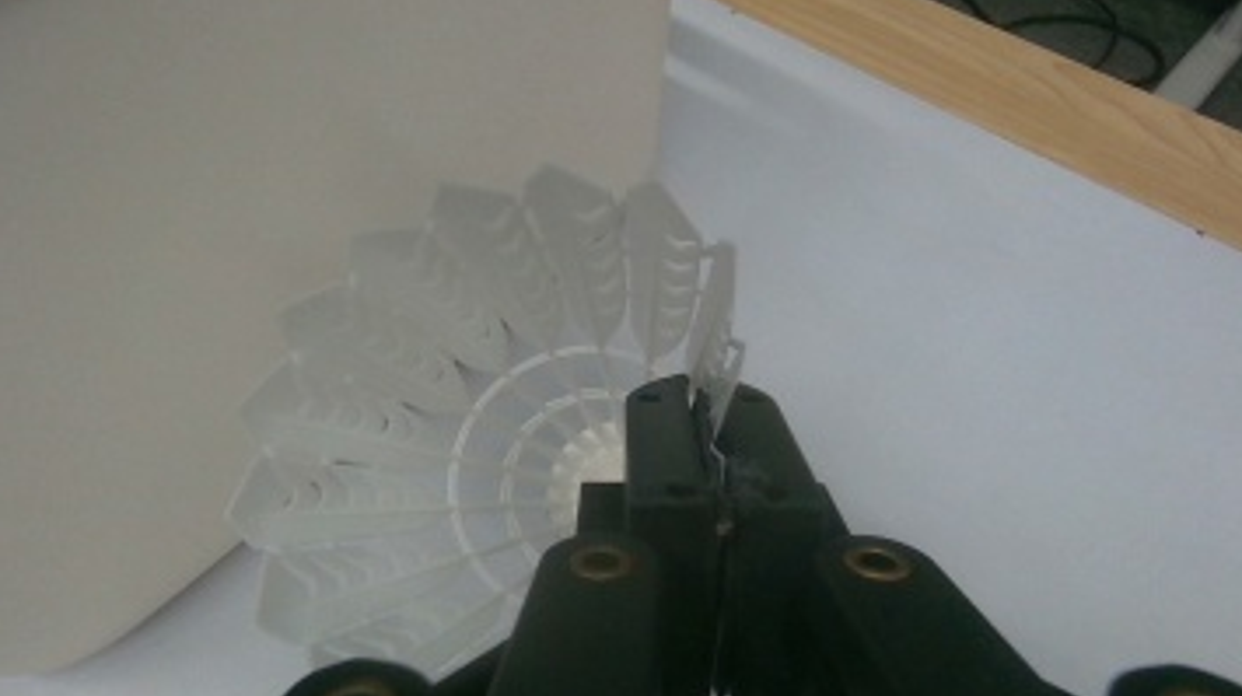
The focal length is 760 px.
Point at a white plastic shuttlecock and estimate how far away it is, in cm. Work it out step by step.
Location: (435, 410)
Edge pixels: (260, 615), (663, 193)
Apparent span = √((663 - 260)² + (615 - 193)²) = 584 px
Physical span ≈ 10.9 cm
Depth = focal length · physical span / apparent span = 760 · 10.9 / 584 = 14.2 cm
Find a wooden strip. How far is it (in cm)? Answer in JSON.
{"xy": [1219, 180], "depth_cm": 30.6}
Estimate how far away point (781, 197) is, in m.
0.271
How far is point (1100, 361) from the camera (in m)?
0.235
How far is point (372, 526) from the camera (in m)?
0.144
